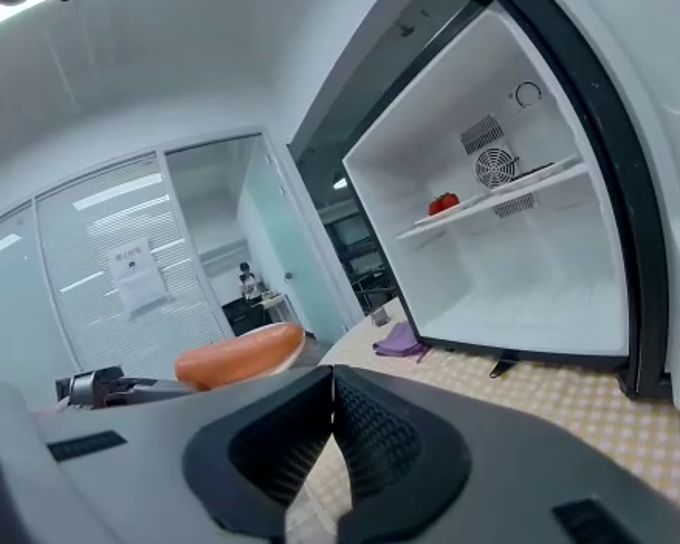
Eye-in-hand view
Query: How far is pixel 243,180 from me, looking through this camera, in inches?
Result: 101.6 inches
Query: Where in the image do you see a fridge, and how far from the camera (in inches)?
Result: 522,254, 15.8 inches
